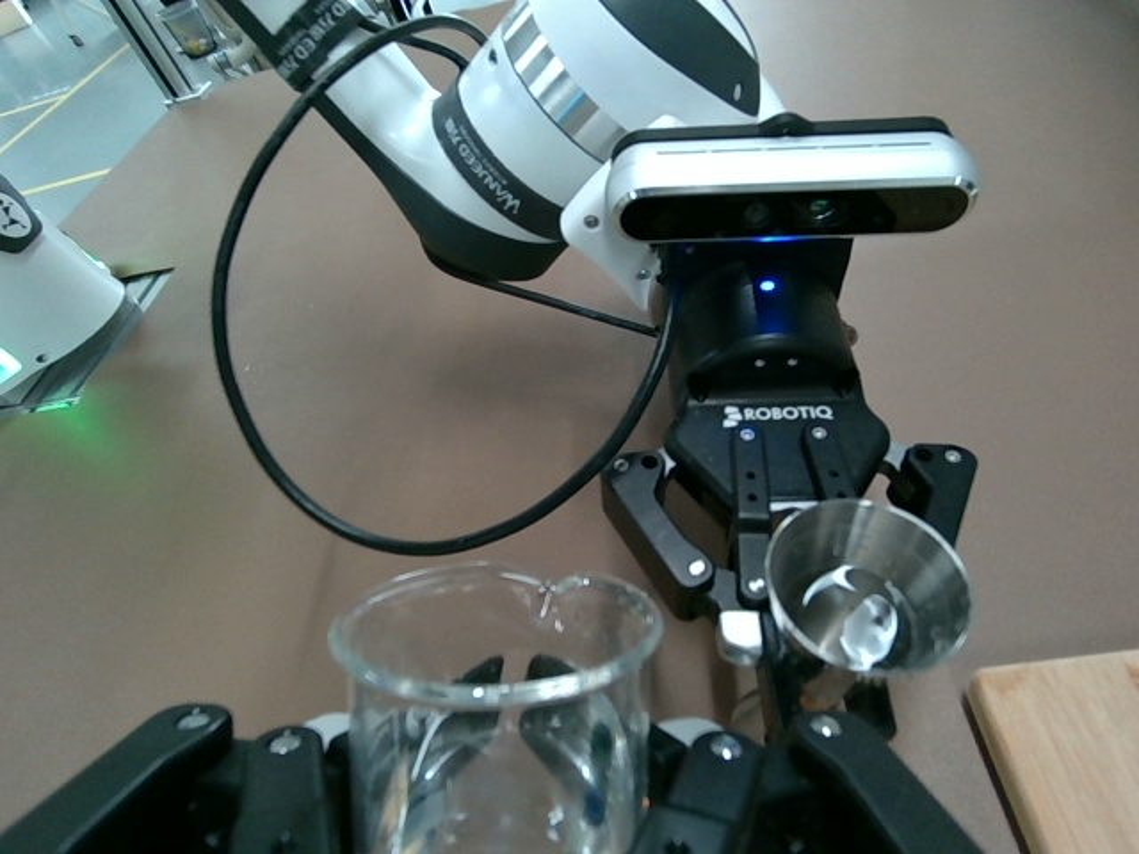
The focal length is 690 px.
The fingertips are 148 mm off the work surface.
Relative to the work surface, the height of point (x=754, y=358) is 132 mm.
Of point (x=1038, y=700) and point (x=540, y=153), point (x=540, y=153) is higher.
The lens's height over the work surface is 302 mm.
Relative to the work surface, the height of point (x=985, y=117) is 0 mm.
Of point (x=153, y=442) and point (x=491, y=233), point (x=491, y=233) is higher.
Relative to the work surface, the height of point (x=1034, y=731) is 19 mm.
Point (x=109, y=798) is 222 mm above the work surface.
